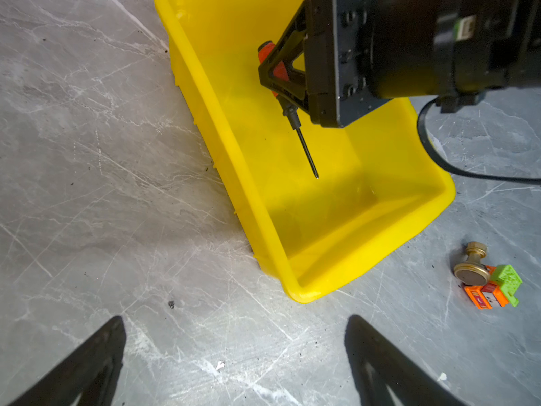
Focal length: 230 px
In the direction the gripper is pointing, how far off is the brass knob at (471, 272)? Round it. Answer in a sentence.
Measured along the approach axis, the fingertips are short of the brass knob at (471, 272) by 13 centimeters.

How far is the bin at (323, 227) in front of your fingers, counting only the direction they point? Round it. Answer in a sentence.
Measured along the approach axis, the fingertips are short of the bin at (323, 227) by 14 centimeters.

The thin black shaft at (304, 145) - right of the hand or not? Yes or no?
yes

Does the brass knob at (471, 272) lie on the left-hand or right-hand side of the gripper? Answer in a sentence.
In this image, the brass knob at (471, 272) sits on the gripper's right.

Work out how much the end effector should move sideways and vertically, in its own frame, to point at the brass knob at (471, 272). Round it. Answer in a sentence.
To center the brass knob at (471, 272) on the tool axis, the gripper moves 27 centimeters right and 10 centimeters down.

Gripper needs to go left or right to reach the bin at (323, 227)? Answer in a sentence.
To center on the bin at (323, 227), the arm must translate right.

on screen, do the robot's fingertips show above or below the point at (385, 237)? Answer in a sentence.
In the camera image, the robot's fingertips are below the point at (385, 237).

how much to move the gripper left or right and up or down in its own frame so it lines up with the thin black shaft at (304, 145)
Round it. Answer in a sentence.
In the gripper's own frame, pointing the fingers straight at the thin black shaft at (304, 145) calls for a shift of 7 centimeters right and 3 centimeters up.

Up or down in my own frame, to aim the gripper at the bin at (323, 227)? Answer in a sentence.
In the end effector's frame, the vertical direction toward the bin at (323, 227) is down.

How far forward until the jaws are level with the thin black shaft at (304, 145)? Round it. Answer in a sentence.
For the fingertips to be even with the thin black shaft at (304, 145), the arm must advance 16 centimeters.

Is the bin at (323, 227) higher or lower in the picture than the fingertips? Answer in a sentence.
In the picture, the bin at (323, 227) appears higher than the fingertips.

